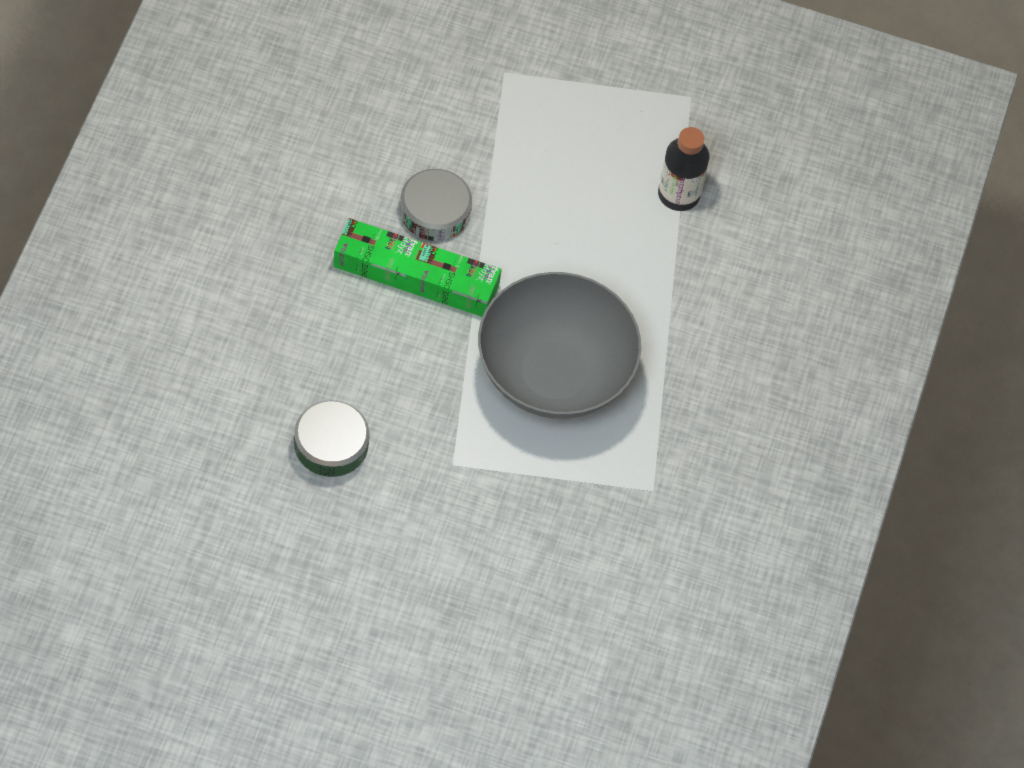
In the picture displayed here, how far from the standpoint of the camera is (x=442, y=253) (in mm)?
3800

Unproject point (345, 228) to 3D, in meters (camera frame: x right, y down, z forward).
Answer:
(-0.195, -0.182, 3.806)

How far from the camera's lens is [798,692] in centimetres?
360.2

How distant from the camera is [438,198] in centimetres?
384.1

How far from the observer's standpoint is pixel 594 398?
374.6cm

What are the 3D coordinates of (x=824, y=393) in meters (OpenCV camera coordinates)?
(0.365, 0.011, 3.791)

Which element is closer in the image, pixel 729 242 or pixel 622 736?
pixel 622 736

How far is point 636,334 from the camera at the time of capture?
12.244ft

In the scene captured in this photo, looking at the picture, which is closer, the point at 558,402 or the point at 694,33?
the point at 558,402

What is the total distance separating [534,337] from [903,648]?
3.202 ft

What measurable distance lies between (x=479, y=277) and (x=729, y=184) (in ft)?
1.150

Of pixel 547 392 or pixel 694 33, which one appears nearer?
pixel 547 392

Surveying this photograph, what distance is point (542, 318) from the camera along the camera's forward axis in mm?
3791

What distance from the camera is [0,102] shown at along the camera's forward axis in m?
4.829

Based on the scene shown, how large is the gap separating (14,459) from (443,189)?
603 mm

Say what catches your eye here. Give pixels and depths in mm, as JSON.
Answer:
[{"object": "can", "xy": [331, 438], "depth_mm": 3673}, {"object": "bowl", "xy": [559, 344], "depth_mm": 3791}]

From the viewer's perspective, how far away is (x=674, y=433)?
3750 mm

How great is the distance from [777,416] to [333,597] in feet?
1.862
